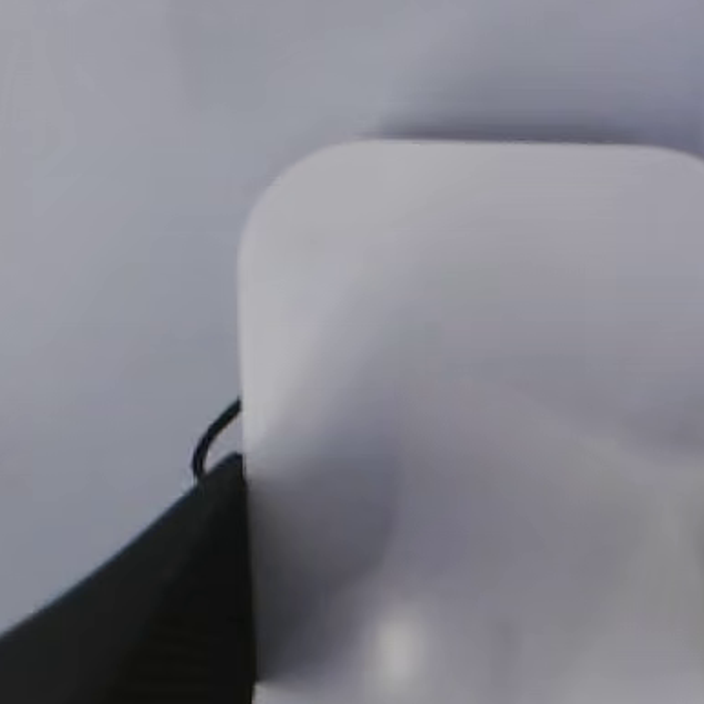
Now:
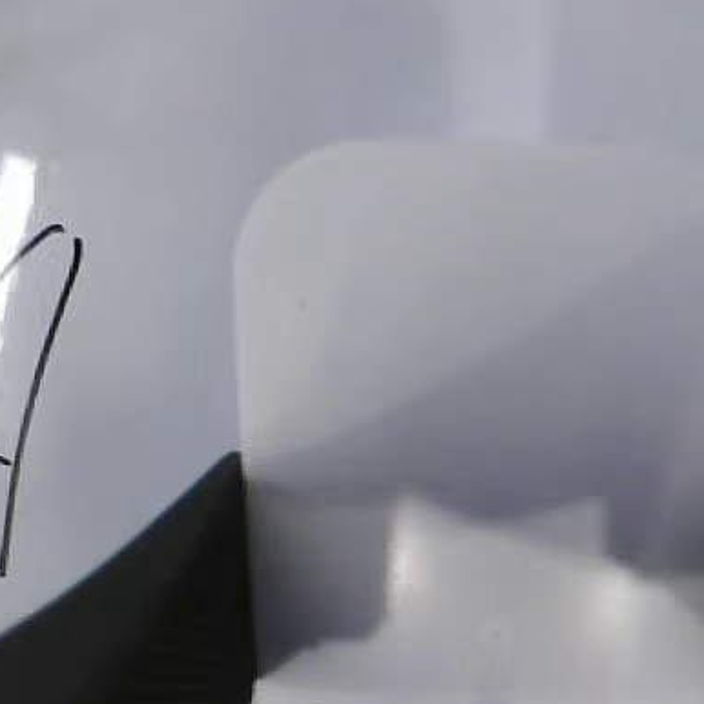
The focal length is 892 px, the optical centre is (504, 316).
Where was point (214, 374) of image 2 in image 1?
[189, 368]
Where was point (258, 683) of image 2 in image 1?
moved
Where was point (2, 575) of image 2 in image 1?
out of view
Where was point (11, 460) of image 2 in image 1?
out of view
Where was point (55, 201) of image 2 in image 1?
out of view
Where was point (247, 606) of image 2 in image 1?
on the gripper
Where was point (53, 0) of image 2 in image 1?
out of view
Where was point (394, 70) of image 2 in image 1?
out of view
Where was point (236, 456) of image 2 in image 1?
on the gripper
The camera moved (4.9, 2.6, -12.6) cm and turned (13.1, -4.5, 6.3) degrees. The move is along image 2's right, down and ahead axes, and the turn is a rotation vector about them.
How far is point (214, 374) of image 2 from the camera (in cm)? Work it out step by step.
Match in image 1: (189, 368)
Lens distortion: small
With the camera's turn undone = (189, 368) rotated by (-13.1, 4.5, -6.3) degrees = (273, 607)
Disparity in y = 607 − 374 = 233 px
Pixels from centre = 607 − 316 = 291 px
Depth = (focal length × move down − pixels from centre × move ahead) ÷ disparity = (892 × 2.6 − 291 × (-12.6)) ÷ 233 = (2319.2 − (-3666.6)) ÷ 233 = 5985.8 ÷ 233 = 25.7 cm
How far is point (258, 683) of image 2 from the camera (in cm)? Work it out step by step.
Match in image 1: it moved, so can't triangulate
Depth by eye ≈ 11.0 cm
